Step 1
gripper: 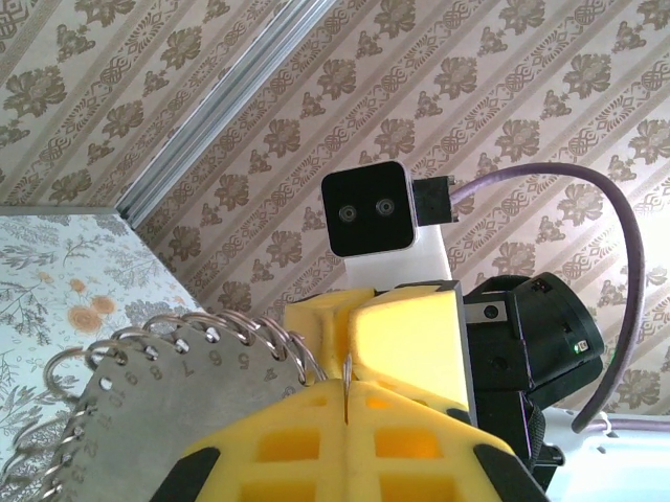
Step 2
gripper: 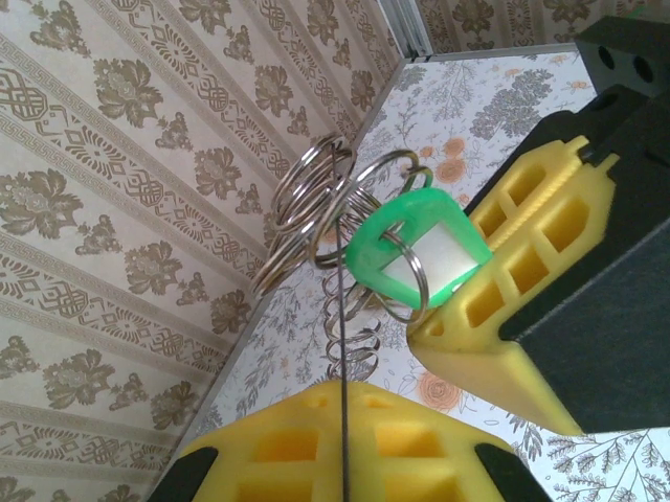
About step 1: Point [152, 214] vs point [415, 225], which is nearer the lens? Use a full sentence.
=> Between point [152, 214] and point [415, 225], the one that comes first in depth is point [415, 225].
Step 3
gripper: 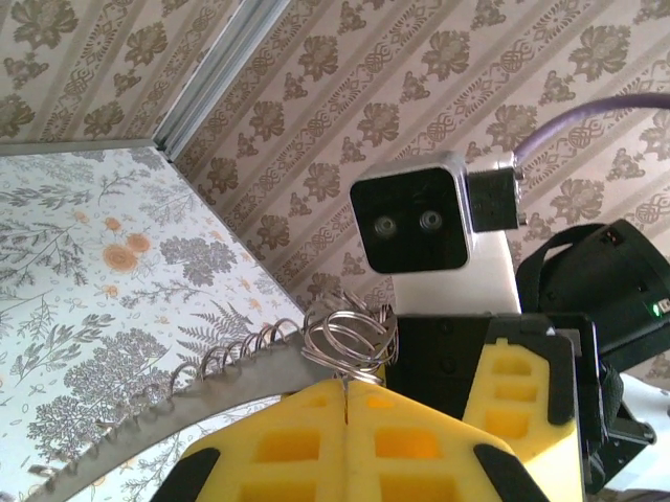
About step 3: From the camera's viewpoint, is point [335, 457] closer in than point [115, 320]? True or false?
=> true
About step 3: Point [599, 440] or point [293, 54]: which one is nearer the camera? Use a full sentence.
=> Point [599, 440] and point [293, 54] differ in depth, and the closer of them is point [599, 440].
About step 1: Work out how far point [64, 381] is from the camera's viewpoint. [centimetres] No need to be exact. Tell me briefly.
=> The camera is separated from point [64, 381] by 41cm.
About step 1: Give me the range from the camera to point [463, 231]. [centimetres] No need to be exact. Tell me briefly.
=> The camera sees point [463, 231] at a depth of 67cm.
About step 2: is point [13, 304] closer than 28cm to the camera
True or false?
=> false
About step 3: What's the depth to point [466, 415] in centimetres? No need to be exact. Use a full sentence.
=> The distance between the camera and point [466, 415] comes out to 10cm.
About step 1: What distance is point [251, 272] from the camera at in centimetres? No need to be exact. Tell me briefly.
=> The camera is separated from point [251, 272] by 75cm.
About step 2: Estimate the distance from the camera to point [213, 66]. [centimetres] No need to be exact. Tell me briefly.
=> The range from the camera to point [213, 66] is 48cm.
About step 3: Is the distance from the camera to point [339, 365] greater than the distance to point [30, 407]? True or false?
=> false
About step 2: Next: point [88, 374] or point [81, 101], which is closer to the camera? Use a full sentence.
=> In the comparison between point [88, 374] and point [81, 101], the closer to the camera is point [81, 101].
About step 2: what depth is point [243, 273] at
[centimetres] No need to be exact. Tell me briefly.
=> The distance from the camera to point [243, 273] is 58cm.
